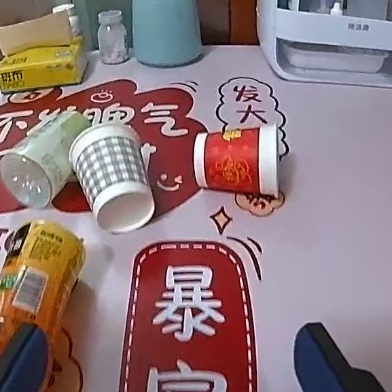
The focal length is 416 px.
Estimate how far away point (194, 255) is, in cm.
35.3
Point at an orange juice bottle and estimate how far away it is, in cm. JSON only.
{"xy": [27, 294], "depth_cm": 26.1}
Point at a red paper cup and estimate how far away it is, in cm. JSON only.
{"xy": [237, 160], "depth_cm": 36.7}
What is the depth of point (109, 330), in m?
0.305
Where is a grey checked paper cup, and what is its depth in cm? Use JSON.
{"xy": [112, 175], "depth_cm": 34.9}
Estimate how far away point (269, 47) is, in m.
0.551
